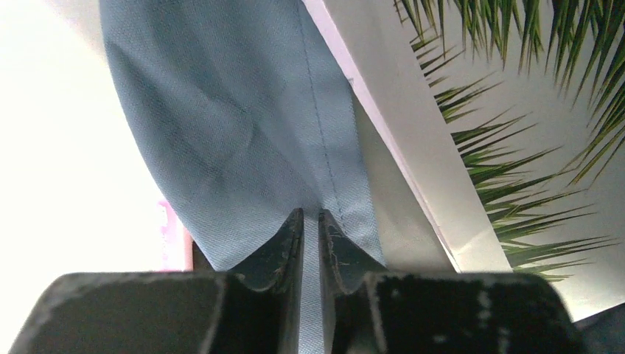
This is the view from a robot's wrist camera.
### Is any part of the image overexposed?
Yes, the left side is so bright that it is washed out to nearly pure white.

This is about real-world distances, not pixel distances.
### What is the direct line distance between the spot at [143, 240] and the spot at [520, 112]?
20.6 centimetres

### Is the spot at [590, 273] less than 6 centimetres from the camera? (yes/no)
no

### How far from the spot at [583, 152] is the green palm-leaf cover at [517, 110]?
3.1 centimetres

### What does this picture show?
A close view past two black gripper fingers shows a grey-blue cloth with a stitched seam, a white item printed with green palm leaves, and a bit of something pink at the left.

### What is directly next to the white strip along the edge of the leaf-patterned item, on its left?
A piece of grey-blue fabric is next to it on the left.

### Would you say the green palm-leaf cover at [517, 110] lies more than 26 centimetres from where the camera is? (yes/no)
no

